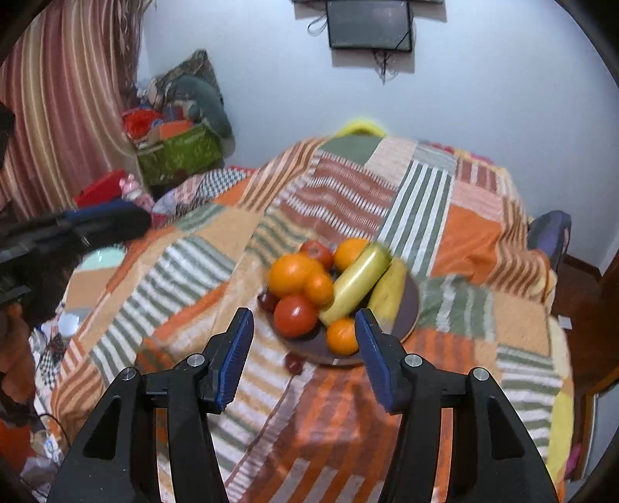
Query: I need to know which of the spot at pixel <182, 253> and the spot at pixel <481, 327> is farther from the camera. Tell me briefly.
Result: the spot at pixel <182, 253>
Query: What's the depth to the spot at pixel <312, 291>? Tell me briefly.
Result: The camera is 9.1 in from the spot at pixel <312, 291>.
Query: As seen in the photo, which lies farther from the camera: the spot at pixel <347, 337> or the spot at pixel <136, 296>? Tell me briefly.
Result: The spot at pixel <136, 296> is further away.
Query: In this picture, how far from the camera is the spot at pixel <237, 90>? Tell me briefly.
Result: Approximately 46.7 in.
